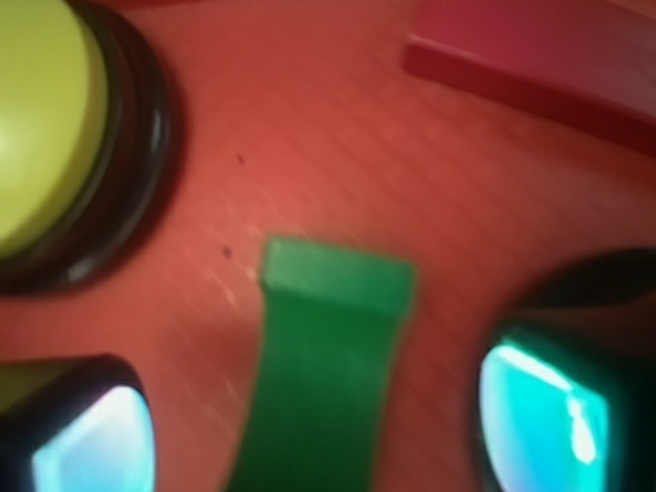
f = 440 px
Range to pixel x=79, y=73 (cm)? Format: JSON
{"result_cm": 9.3}
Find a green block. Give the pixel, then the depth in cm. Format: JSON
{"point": [320, 386], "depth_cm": 9.9}
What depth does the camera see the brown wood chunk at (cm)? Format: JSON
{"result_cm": null}
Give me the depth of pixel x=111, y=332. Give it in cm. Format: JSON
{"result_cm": 11.7}
